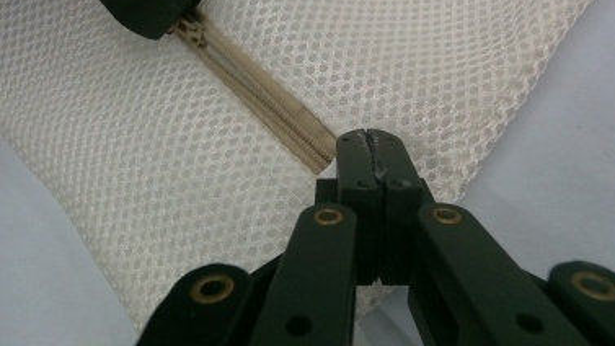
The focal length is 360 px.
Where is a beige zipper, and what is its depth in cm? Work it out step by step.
Position in the image: (286, 116)
Endpoints: (245, 102), (270, 77)
Size in pixels = sqrt((270 - 245)**2 + (102 - 77)**2) = 35 px
True size ~ 1.1 cm
Depth = focal length * true size / size in pixels = 360 * 1.1 / 35 = 11.3 cm
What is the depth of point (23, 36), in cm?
13.6
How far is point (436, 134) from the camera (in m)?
0.096
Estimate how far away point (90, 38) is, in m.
0.133
